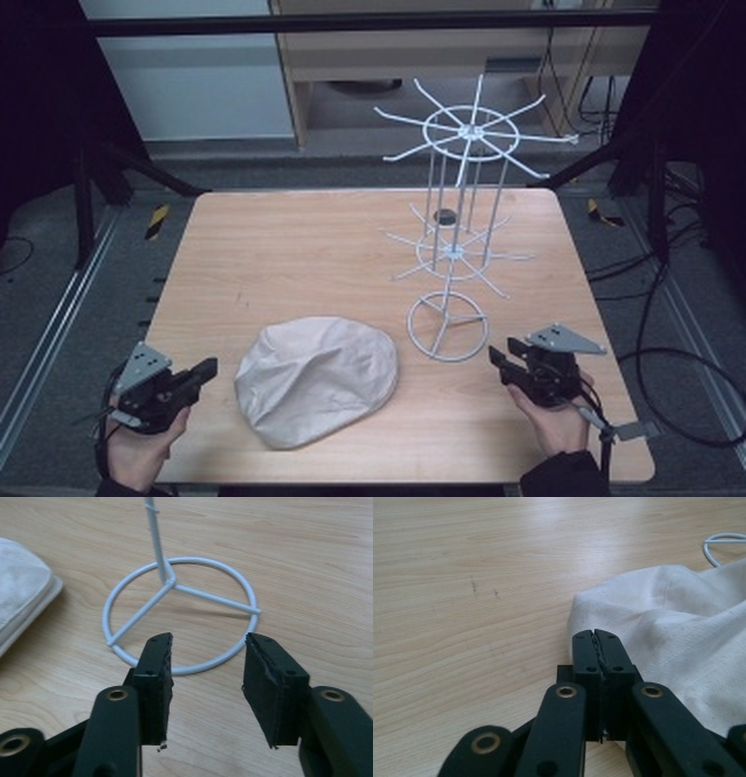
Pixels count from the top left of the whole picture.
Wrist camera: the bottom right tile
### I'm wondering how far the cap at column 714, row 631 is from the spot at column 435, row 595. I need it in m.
0.255 m

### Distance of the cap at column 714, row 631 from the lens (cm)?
15.3 cm

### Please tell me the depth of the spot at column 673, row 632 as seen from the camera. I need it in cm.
15.5 cm

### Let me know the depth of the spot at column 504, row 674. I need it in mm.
212 mm

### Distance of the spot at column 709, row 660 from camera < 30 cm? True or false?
true

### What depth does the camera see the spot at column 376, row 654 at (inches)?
8.5 in

